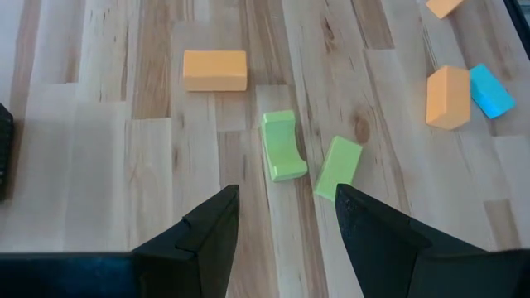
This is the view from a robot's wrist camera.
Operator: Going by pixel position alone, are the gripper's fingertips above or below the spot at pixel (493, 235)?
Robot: Above
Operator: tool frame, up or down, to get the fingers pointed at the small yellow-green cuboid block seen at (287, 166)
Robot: Down
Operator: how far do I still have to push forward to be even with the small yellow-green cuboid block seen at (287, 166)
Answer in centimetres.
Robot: About 12.3 cm
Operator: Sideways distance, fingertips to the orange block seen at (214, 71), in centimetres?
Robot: Left: 6.2 cm
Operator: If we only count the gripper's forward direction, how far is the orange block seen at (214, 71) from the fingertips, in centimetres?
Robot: About 17.2 cm
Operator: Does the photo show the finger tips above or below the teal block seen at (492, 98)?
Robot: Below
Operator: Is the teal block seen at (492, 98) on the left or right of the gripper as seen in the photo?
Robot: Right
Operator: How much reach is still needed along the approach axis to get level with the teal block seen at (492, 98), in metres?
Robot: About 0.210 m
